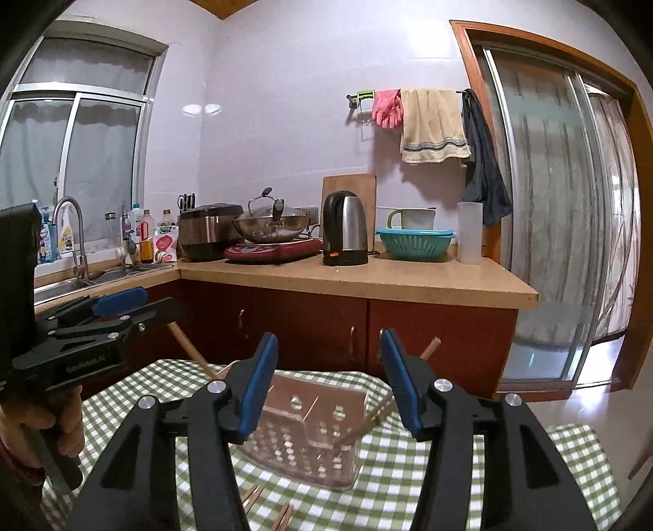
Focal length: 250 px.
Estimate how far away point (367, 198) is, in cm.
104.2
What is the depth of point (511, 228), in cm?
93.1
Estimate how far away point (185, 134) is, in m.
1.277
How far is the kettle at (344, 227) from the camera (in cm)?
79.1
